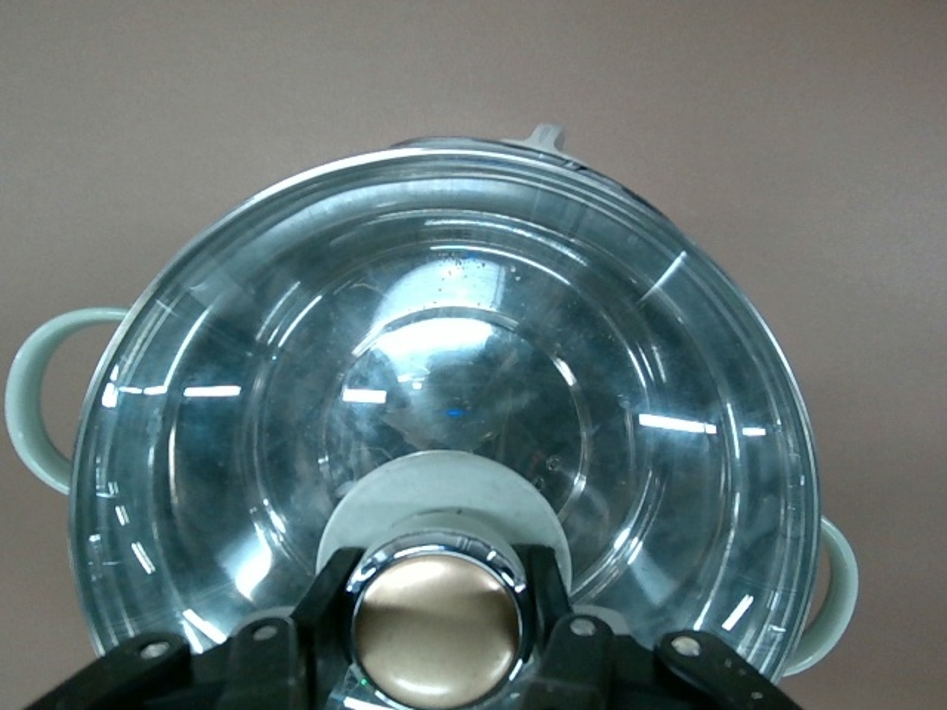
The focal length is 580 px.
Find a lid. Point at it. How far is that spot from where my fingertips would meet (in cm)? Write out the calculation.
Where the fingertips would meet: at (442, 578), depth ~ 16.4 cm
Lid: at (478, 296), depth ~ 19.7 cm
Ahead = object depth - fingertip depth = 19.7 - 16.4 = 3.3 cm
Right of the fingertips ~ 1.1 cm
Down from the fingertips ~ -8.5 cm
Straight-line distance = sqrt(ahead**2 + right**2 + down**2) = sqrt(3.3**2 + 1.1**2 + (-8.5)**2) = 9.2 cm
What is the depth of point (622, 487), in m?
0.214
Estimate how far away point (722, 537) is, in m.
0.199
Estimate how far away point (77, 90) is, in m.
0.299
